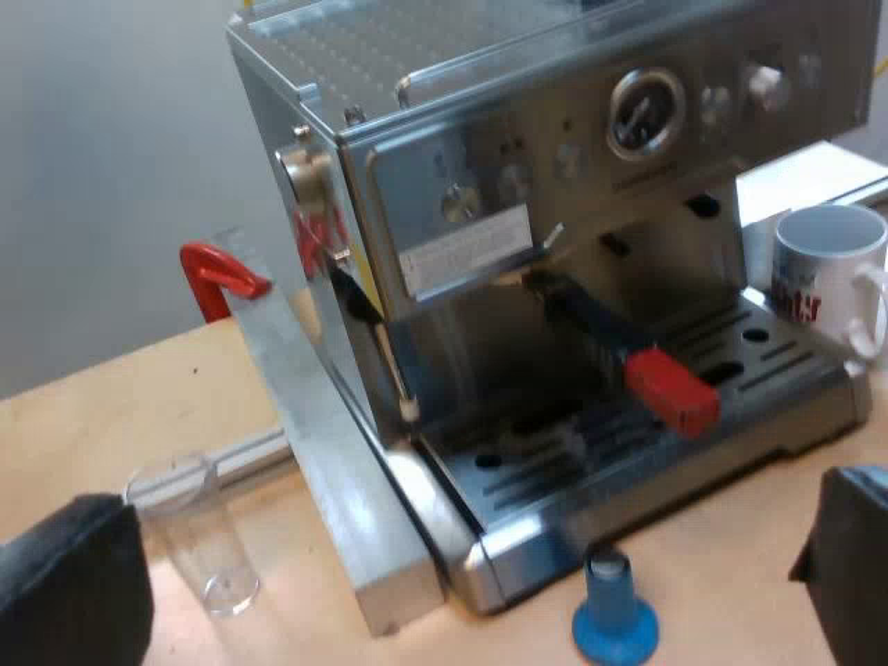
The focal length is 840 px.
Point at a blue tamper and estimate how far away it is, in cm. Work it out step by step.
Location: (616, 627)
Edges: (579, 607), (651, 607)
Size in pixels = 651 − 579 = 72 px
True size ≈ 4.2 cm
Depth = focal length × true size / size in pixels = 840 × 4.2 / 72 = 49.0 cm
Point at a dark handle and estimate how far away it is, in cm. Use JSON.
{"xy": [604, 333], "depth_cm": 42.8}
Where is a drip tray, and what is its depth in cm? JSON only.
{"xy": [555, 457], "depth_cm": 56.1}
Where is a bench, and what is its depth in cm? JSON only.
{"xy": [124, 416], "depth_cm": 79.2}
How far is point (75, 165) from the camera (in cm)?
105.5
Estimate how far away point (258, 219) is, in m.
1.157
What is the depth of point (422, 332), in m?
0.571
